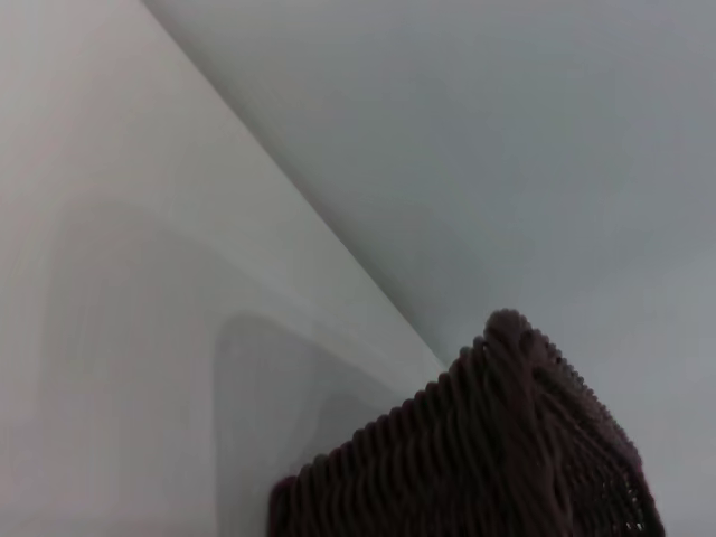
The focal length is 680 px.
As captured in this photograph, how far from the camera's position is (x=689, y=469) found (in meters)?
0.63

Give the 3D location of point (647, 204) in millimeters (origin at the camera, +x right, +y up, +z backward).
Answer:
(171, 39, -396)

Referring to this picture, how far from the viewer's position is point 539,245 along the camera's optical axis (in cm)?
42.4

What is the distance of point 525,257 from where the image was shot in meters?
0.43

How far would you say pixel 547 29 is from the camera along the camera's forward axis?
31.5cm

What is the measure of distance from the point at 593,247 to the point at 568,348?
106 millimetres

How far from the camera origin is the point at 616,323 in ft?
1.58

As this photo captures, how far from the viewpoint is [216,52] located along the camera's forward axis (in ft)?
1.08

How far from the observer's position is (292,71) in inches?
13.18

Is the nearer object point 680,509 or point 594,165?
point 594,165

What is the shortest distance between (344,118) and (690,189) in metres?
0.20

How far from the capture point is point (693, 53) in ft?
1.05

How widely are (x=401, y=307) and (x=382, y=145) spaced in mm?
139

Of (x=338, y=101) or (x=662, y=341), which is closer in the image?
(x=338, y=101)

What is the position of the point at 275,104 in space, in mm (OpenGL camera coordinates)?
(-38, 86, -350)

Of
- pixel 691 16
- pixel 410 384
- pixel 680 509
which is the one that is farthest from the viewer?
pixel 680 509

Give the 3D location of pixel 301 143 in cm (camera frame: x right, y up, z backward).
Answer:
(-2.7, 6.9, -36.9)

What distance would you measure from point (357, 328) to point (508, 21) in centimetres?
17.9

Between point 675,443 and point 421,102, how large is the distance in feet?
1.39

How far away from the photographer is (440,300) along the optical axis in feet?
1.52

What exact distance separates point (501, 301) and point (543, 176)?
0.364ft

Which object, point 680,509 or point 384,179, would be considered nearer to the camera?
point 384,179

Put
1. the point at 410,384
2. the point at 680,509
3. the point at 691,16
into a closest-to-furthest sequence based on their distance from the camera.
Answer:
the point at 691,16
the point at 410,384
the point at 680,509
